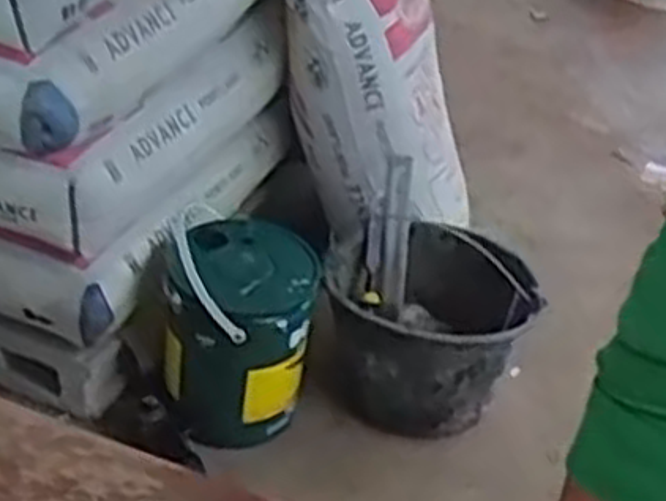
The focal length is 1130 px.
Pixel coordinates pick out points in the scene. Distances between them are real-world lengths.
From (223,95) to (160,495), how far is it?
2.784 feet

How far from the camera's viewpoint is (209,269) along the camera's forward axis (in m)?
1.26

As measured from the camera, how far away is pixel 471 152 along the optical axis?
195.5cm

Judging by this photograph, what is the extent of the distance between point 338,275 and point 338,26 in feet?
1.00

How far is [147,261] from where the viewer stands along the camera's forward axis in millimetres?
1300

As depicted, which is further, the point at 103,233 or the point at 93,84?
the point at 103,233

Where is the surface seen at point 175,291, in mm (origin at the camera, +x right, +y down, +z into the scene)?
(-176, 46, 1260)

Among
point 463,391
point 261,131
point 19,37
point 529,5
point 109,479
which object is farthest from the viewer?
point 529,5

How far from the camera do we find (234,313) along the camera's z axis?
121.9 centimetres

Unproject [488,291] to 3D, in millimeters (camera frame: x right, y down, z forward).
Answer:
(206, 55, 1501)

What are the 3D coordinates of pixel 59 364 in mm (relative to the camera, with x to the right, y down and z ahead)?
(-320, 133, 1312)

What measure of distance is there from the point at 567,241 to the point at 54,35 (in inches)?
44.47

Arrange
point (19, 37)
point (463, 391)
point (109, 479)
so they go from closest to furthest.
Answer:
1. point (109, 479)
2. point (19, 37)
3. point (463, 391)

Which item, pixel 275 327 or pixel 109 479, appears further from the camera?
pixel 275 327

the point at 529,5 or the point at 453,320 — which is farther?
the point at 529,5

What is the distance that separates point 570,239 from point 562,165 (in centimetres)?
16.1

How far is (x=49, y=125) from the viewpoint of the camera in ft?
3.43

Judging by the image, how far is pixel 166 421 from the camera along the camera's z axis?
1.29 metres

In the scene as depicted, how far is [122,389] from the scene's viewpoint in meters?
1.34

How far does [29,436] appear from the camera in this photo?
592 millimetres

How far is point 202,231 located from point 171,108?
152mm

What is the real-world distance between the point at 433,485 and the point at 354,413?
144 millimetres

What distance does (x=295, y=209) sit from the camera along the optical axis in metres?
1.68
